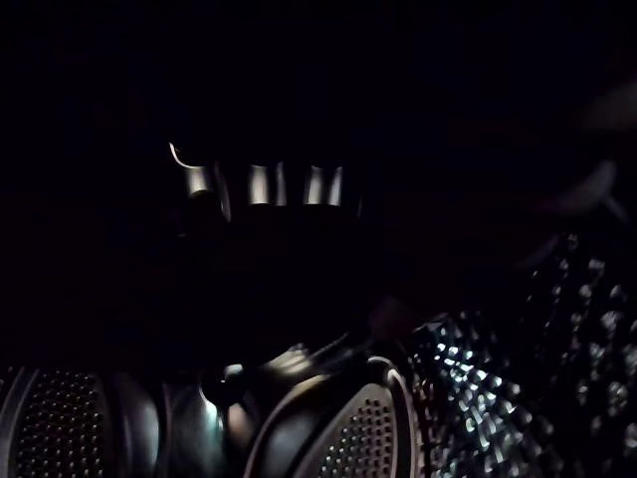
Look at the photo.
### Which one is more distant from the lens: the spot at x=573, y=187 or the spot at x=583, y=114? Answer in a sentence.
It would be the spot at x=573, y=187.

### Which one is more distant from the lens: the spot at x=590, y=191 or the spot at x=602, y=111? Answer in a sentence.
It would be the spot at x=590, y=191.

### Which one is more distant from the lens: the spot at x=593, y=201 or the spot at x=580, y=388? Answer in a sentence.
It would be the spot at x=580, y=388.

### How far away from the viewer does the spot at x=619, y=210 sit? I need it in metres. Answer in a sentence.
Its depth is about 0.13 metres.

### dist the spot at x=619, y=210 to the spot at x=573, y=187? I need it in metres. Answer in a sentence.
I'd say 0.03 metres.

